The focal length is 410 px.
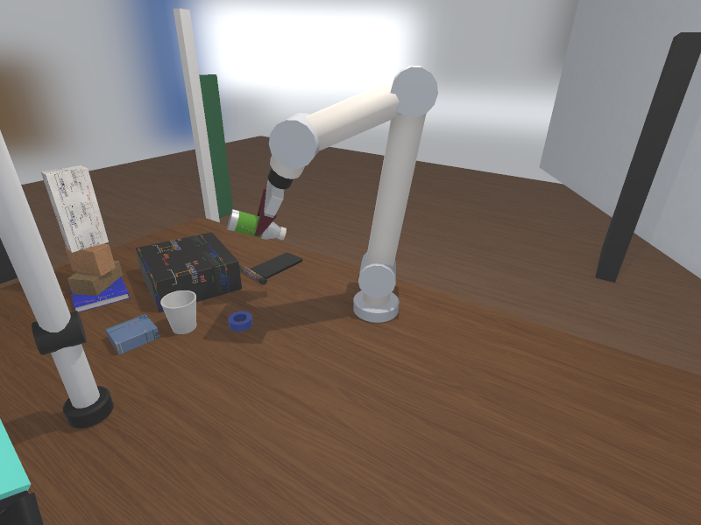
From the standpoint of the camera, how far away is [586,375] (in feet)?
2.717

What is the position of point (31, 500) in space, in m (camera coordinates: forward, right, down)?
(0.236, -0.186, 0.138)

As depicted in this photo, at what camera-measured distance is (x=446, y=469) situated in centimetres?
63.6

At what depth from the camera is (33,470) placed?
0.622 m

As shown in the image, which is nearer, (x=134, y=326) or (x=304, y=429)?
(x=304, y=429)

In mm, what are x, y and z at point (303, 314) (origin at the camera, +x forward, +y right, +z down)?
(1001, -116, 129)

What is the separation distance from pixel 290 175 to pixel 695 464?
846 millimetres

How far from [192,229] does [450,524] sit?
1.237m

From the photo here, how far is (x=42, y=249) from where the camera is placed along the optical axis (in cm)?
56.0

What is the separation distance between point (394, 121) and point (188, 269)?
61.5cm

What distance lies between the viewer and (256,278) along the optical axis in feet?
3.705

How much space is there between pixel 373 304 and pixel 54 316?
2.040 ft

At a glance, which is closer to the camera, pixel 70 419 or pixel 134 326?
pixel 70 419

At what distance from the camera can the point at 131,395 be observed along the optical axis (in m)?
0.760

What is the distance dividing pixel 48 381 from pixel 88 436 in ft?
0.629

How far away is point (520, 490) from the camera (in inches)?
23.93

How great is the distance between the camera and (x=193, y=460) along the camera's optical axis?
0.641m

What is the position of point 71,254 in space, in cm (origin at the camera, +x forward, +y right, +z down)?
(102.1, -70.3, -2.1)

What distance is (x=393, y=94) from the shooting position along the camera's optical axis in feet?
2.440

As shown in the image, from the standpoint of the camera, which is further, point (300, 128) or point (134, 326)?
point (134, 326)

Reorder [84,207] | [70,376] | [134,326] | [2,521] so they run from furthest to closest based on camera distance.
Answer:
[84,207] → [134,326] → [70,376] → [2,521]

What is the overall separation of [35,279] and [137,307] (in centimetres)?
47.1

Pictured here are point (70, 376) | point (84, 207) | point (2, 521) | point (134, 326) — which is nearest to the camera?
point (2, 521)
